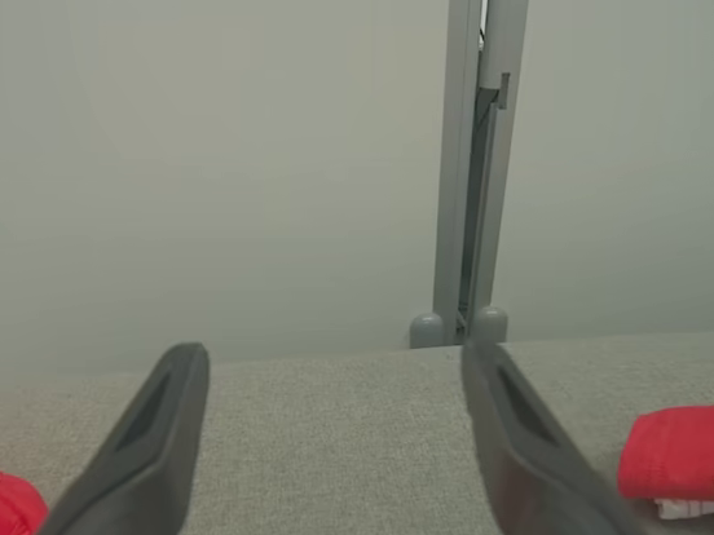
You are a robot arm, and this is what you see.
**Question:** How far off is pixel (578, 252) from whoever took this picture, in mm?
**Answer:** The depth is 718 millimetres.

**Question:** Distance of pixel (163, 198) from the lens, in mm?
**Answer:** It's 643 millimetres away.

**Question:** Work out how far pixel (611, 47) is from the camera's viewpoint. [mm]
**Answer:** Looks like 628 millimetres.

